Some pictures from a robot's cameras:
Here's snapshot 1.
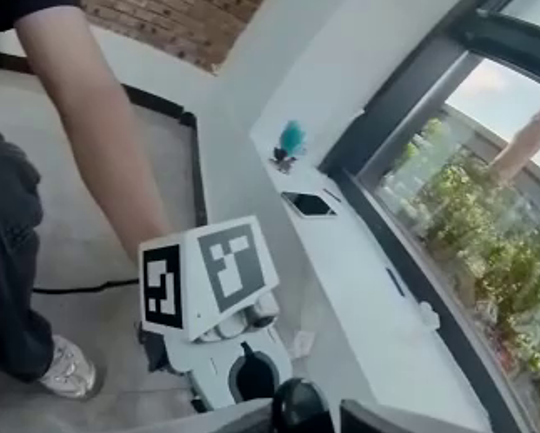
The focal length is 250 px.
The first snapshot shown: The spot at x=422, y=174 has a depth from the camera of sixty-four centimetres.
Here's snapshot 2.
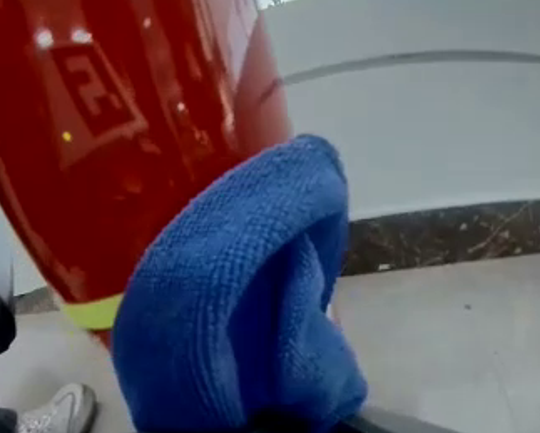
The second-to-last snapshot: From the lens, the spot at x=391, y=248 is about fifty-seven centimetres away.
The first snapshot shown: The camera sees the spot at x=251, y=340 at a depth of nineteen centimetres.
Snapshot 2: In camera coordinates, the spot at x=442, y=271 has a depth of thirty centimetres.
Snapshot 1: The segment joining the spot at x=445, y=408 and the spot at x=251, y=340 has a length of thirty-two centimetres.
